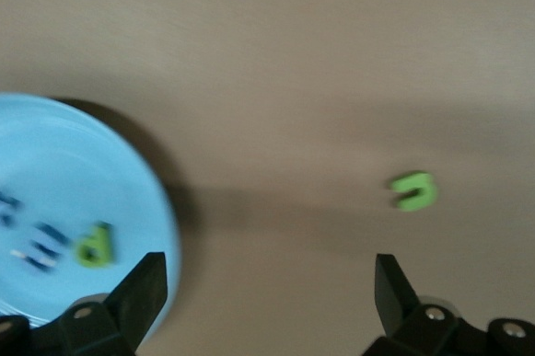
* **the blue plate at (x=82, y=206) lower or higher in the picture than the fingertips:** Higher.
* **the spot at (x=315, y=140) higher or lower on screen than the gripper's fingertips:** Higher.
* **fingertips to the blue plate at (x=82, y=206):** Left by 14 centimetres, up by 1 centimetre and forward by 9 centimetres.
